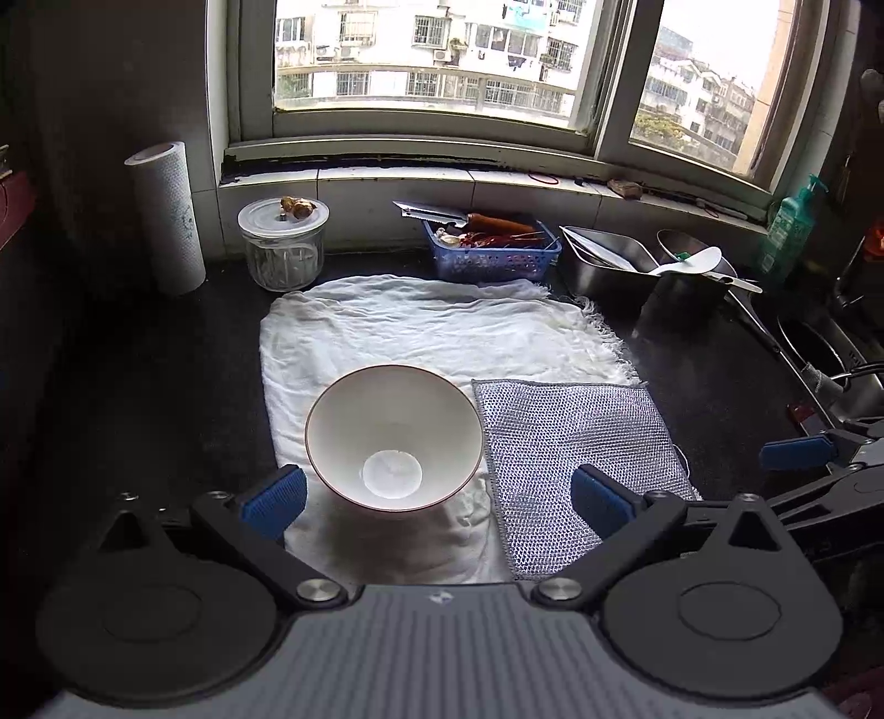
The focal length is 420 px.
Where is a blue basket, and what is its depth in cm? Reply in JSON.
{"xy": [471, 265], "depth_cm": 47.0}
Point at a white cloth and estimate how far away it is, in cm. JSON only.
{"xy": [464, 333], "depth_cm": 42.8}
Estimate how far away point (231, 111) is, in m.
0.424
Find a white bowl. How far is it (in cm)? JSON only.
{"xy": [403, 413], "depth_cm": 30.1}
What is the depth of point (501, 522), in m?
0.279
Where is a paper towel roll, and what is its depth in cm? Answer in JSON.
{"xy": [158, 168], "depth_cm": 31.5}
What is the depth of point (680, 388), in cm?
41.3
